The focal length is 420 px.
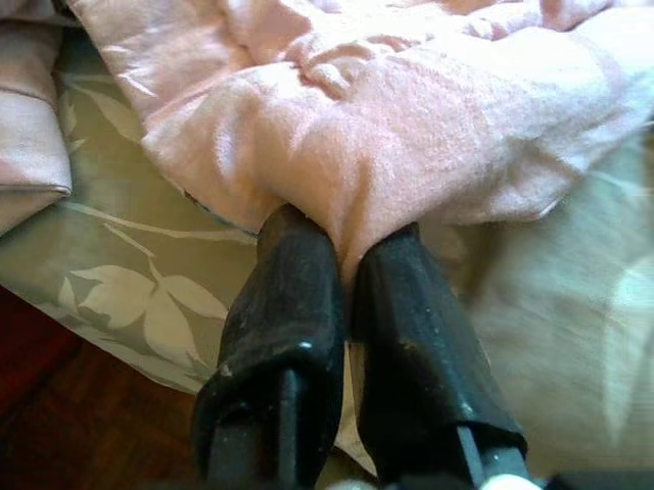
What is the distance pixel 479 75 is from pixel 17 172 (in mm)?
188

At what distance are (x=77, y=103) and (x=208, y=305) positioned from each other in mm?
113

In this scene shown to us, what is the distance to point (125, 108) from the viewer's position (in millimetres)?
187

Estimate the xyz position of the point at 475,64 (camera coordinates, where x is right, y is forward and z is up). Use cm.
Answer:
(3.2, 8.4, 3.7)

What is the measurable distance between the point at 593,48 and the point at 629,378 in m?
0.114

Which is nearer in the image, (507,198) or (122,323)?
(507,198)

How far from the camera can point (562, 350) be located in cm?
14.8

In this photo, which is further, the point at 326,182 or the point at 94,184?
the point at 94,184

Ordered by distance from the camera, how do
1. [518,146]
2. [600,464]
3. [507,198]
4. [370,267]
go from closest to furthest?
1. [370,267]
2. [518,146]
3. [507,198]
4. [600,464]

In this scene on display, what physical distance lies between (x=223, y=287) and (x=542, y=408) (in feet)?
0.440

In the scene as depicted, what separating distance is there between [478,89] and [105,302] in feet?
0.624

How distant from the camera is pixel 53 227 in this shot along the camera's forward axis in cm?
19.4

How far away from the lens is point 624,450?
0.144 metres

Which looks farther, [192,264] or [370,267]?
[192,264]

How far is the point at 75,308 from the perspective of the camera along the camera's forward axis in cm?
20.7

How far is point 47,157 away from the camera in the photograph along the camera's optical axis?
0.179 metres

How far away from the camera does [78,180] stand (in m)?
0.188

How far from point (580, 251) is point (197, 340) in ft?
0.533

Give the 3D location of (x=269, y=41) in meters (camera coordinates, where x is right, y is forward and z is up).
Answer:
(-0.021, 0.158, 0.079)

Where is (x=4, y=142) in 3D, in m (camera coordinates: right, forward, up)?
(-0.137, 0.174, 0.043)

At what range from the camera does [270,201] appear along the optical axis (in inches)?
3.46

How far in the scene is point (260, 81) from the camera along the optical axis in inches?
3.82

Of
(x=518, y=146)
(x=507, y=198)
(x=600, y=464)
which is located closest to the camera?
(x=518, y=146)
